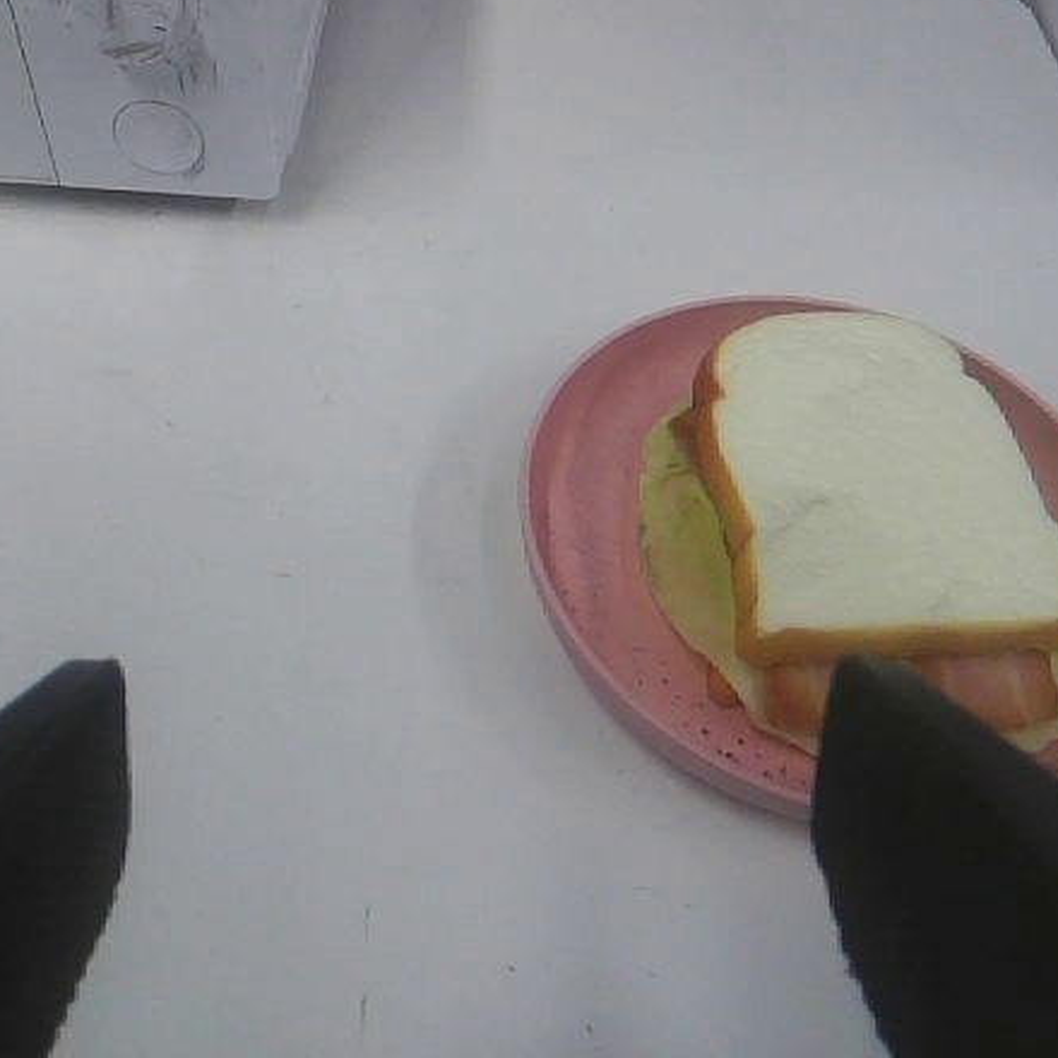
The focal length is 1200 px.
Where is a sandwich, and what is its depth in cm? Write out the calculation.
Location: (840, 498)
Edges: (690, 646), (1026, 464)
Span in pixels = √((1026 − 690)² + (646 − 464)²) = 382 px
Actual span ≈ 12.8 cm
Distance = focal length × actual span ÷ span in pixels = 1200 × 12.8 ÷ 382 = 40.2 cm
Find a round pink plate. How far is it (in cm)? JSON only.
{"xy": [631, 378], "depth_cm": 45.7}
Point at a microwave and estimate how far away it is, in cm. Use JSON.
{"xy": [75, 46], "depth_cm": 45.9}
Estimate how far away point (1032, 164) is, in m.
0.582
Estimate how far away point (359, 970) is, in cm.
33.7
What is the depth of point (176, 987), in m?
0.332
